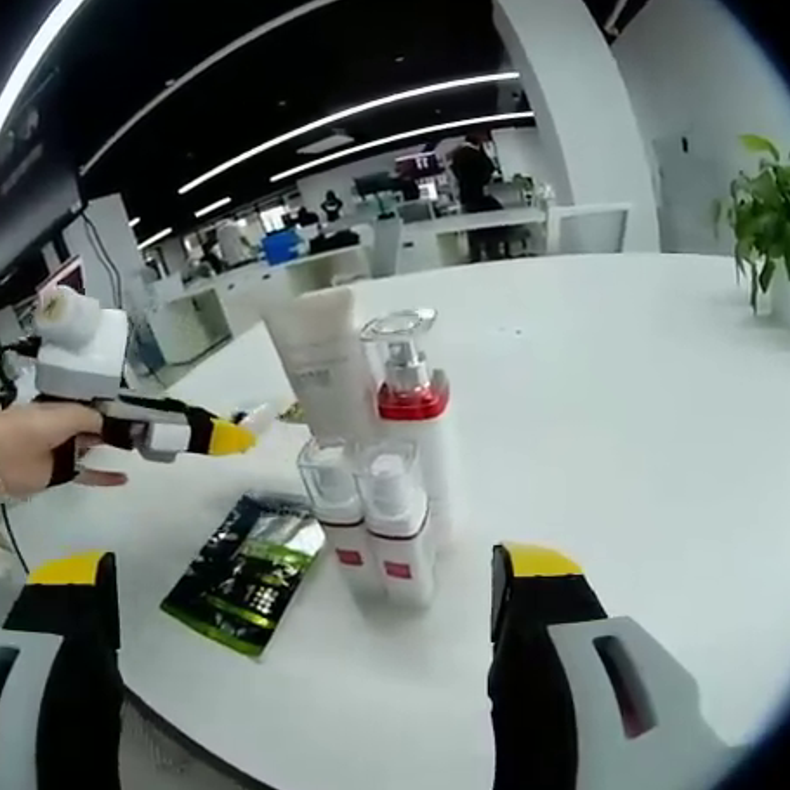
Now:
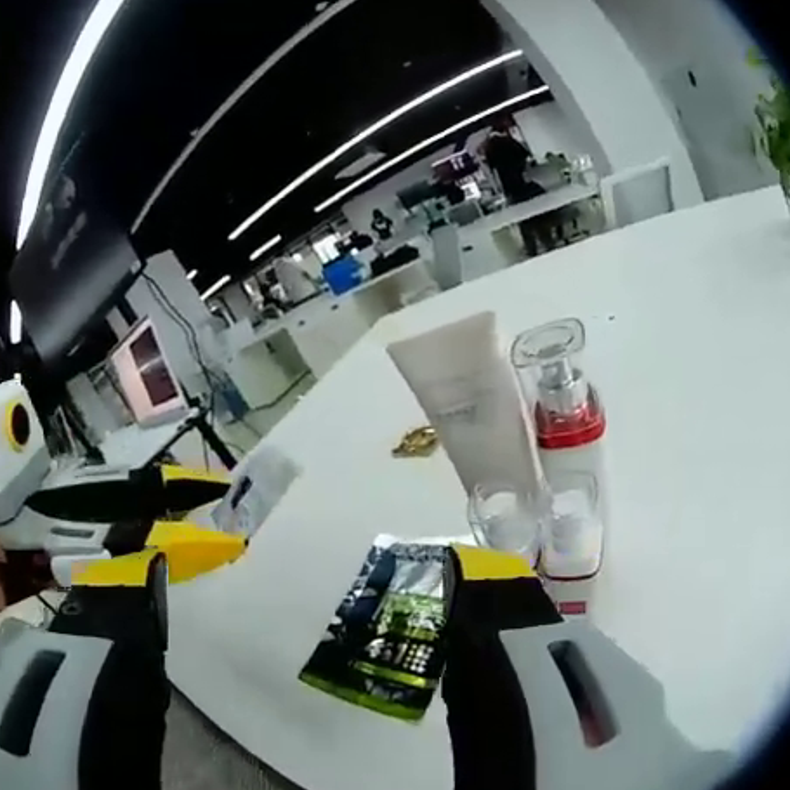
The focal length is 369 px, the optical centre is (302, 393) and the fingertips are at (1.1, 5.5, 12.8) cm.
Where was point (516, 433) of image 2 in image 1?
[362, 401]
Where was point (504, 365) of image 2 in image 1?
[355, 338]
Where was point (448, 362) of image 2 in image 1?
[309, 329]
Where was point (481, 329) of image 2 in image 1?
[341, 304]
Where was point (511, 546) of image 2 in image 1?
[339, 496]
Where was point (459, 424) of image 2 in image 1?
[311, 385]
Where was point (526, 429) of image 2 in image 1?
[370, 398]
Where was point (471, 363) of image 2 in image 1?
[328, 333]
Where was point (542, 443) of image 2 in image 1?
[383, 413]
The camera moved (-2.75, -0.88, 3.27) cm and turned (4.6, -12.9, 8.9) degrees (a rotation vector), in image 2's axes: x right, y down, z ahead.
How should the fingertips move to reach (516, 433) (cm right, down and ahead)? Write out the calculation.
Same point in image 1: (362, 401)
Lens distortion: too large to triangulate
Estimated depth ~ 16.7 cm
Right of the camera ~ 11.1 cm
Down from the camera ~ 2.1 cm
Offset = (right, down, depth) - fingertips = (11.1, 2.1, 16.7) - (1.1, 5.5, 12.8) = (10.0, -3.4, 3.9) cm
Between the fingers? no
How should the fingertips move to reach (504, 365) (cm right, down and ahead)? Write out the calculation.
Same point in image 1: (355, 338)
Lens distortion: too large to triangulate
Estimated depth ~ 15.7 cm
Right of the camera ~ 9.7 cm
Down from the camera ~ -1.3 cm
Offset = (right, down, depth) - fingertips = (9.7, -1.3, 15.7) - (1.1, 5.5, 12.8) = (8.6, -6.8, 2.9) cm
Between the fingers? no
